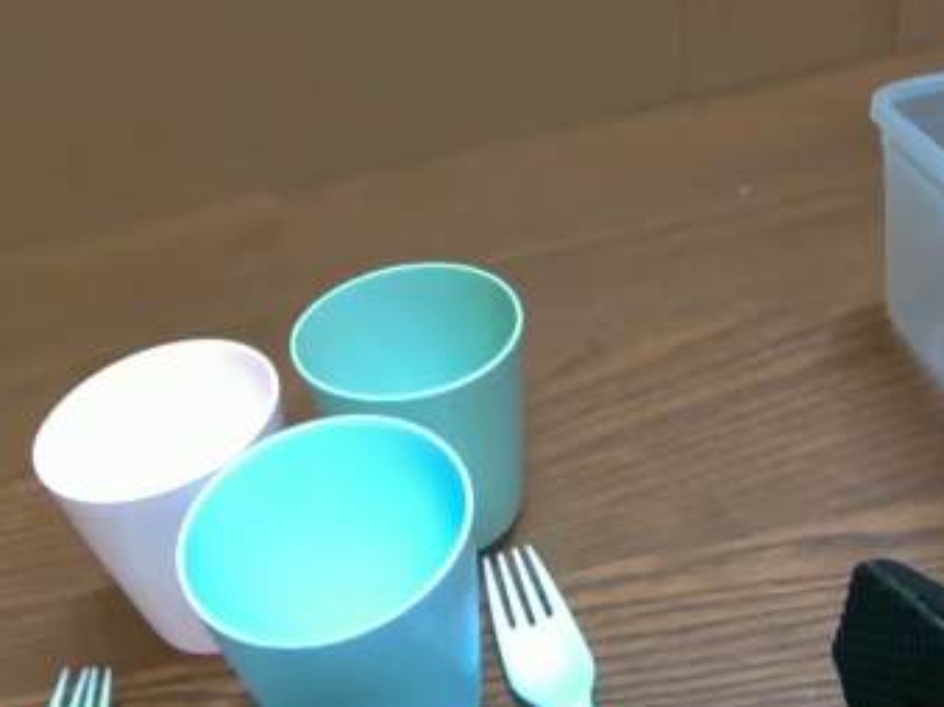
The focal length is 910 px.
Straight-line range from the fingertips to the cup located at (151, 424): 0.223 meters.
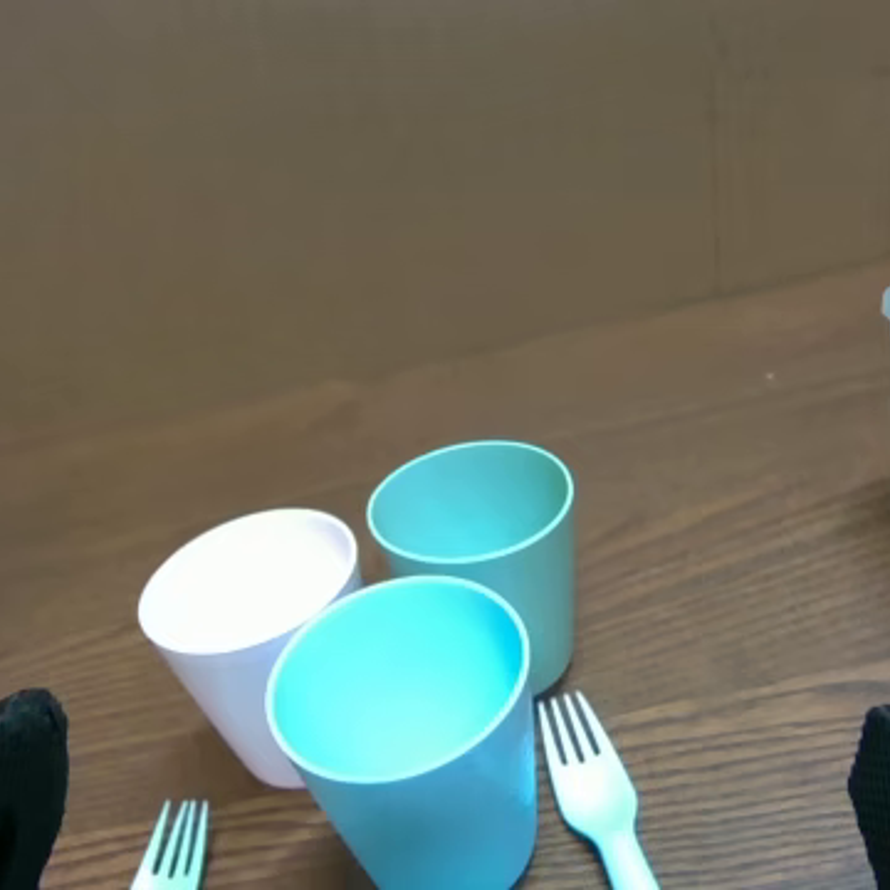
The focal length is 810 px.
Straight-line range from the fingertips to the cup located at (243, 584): 0.224 meters.
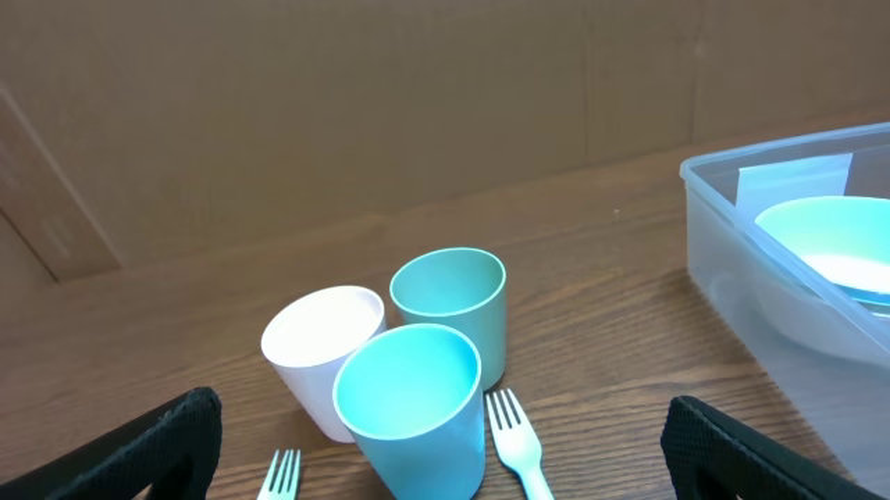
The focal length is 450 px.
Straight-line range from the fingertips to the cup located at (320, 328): 0.223 meters.
